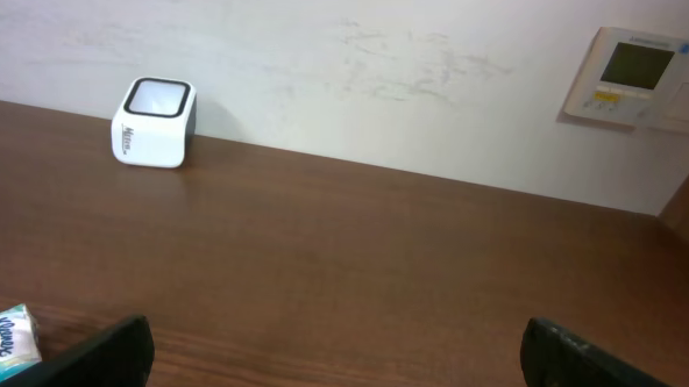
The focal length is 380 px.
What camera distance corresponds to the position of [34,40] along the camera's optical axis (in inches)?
21.99

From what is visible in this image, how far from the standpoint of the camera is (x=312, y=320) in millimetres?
318

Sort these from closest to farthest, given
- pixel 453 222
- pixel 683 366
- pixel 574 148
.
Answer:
pixel 683 366 < pixel 453 222 < pixel 574 148

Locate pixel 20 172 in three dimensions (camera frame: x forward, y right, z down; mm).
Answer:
(433, -383, -25)

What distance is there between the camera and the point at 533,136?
593mm

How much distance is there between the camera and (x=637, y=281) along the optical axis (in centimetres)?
46.1

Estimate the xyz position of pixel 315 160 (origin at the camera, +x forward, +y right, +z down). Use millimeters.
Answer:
(606, -46, -52)

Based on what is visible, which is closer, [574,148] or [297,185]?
[297,185]

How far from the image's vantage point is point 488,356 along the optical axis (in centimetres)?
31.8

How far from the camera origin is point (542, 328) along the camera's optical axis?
0.287ft

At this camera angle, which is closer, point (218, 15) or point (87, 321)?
point (87, 321)

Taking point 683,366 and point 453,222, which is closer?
point 683,366

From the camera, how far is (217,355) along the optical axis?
27.3cm

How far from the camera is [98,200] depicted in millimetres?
412

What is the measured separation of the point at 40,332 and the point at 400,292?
0.294m

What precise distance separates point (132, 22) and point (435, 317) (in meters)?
0.570

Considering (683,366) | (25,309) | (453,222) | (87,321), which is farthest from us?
(453,222)

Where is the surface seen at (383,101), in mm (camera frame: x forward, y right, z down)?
(580, 59, -140)

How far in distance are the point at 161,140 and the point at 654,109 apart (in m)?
0.692

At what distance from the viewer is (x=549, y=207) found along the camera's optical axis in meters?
0.608

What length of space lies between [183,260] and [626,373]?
353 mm

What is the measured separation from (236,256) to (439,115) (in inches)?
14.85

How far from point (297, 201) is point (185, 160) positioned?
17.8 centimetres
